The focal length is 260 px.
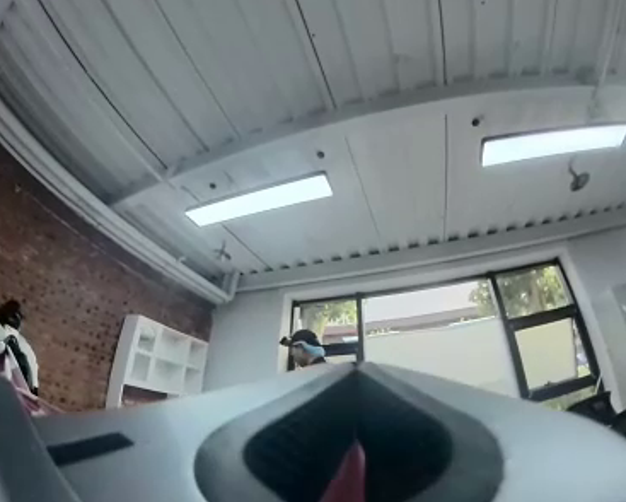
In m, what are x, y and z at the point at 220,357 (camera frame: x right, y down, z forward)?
(-1.255, 1.415, 3.317)

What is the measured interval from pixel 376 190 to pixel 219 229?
1.769 metres

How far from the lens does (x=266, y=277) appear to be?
3582mm

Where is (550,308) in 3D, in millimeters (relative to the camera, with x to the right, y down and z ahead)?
(2757, 737, 2218)

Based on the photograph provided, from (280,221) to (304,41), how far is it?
1.701 metres

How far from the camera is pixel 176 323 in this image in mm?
3083

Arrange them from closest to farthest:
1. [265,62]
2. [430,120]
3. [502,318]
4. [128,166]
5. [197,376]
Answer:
1. [265,62]
2. [430,120]
3. [128,166]
4. [502,318]
5. [197,376]

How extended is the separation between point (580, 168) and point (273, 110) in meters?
2.829

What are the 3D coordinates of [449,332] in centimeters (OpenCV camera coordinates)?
(156.5, 98.0, 266.4)

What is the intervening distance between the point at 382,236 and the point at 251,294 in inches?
80.55

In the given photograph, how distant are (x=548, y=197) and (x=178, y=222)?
405.7 centimetres

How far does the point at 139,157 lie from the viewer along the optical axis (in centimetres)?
172.4

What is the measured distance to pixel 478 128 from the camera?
1.501 metres

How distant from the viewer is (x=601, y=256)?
6.237 ft

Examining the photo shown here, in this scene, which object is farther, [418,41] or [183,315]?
[183,315]

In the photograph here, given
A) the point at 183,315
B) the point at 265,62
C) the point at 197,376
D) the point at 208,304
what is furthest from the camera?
the point at 208,304

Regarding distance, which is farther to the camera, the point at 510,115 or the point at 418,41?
the point at 510,115

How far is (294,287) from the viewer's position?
3.506m

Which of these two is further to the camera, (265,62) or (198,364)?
(198,364)

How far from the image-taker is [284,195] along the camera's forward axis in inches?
69.88

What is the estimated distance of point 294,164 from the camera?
1.998m

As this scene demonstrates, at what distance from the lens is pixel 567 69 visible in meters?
0.949

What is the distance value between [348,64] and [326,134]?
450 mm
